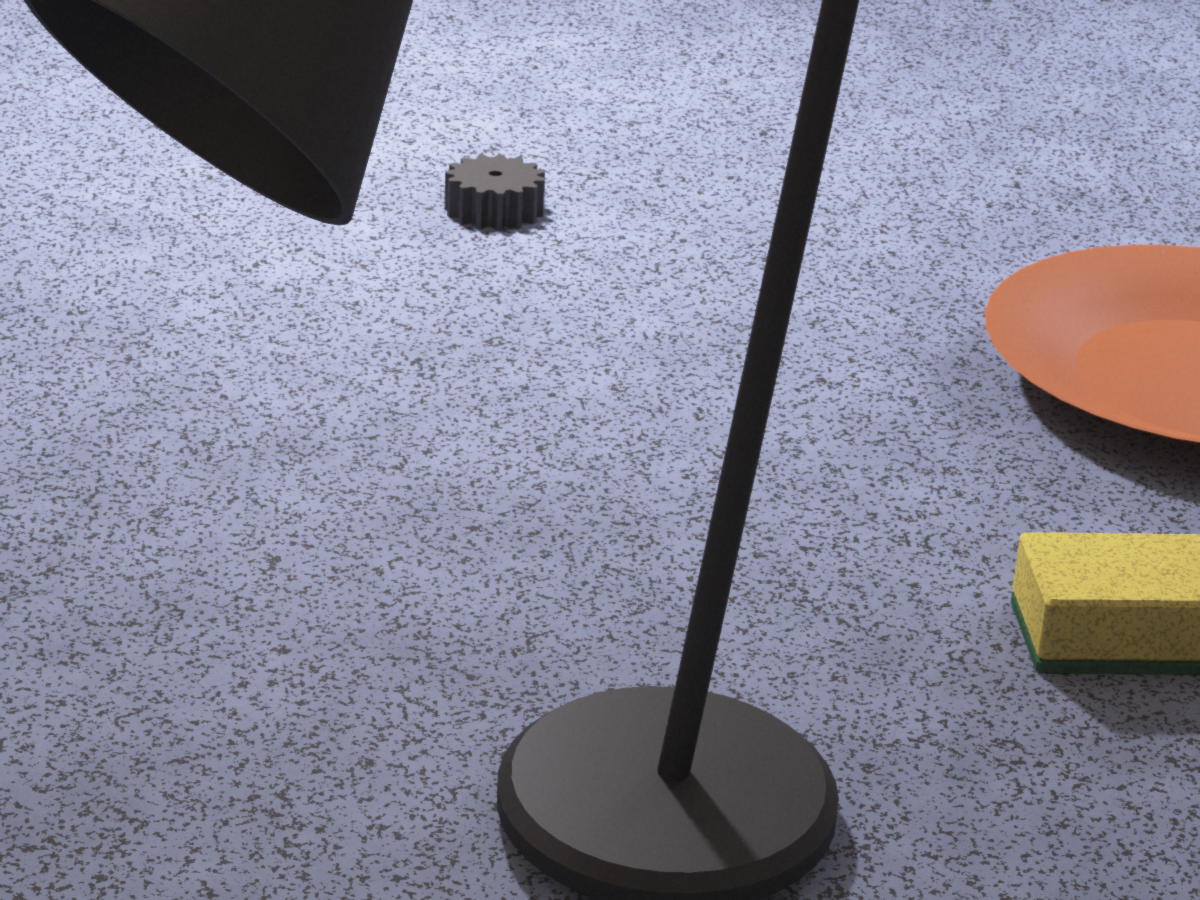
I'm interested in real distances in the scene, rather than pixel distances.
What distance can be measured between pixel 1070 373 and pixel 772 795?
1.334 feet

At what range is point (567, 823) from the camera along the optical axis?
945 mm

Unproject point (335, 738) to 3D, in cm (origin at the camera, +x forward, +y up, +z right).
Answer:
(101.5, -10.9, -10.0)

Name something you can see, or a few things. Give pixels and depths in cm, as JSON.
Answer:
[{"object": "gear", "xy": [494, 192], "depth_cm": 142.0}]

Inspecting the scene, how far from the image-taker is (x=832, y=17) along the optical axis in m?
0.872

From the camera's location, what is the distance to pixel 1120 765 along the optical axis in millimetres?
1024

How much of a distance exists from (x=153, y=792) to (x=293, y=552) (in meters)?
0.176

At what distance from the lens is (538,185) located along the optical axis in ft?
4.714

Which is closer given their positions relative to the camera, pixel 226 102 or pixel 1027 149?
pixel 226 102

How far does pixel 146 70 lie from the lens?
0.726m

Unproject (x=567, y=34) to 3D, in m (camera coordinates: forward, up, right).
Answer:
(1.696, 0.262, -0.021)

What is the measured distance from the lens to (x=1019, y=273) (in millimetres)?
1355

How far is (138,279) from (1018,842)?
1.919 feet

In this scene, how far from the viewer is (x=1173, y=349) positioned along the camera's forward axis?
1333mm

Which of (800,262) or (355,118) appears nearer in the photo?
(355,118)

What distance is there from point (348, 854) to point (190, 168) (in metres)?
0.622

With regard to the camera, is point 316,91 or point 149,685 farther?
point 149,685

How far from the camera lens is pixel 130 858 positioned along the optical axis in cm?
94.5
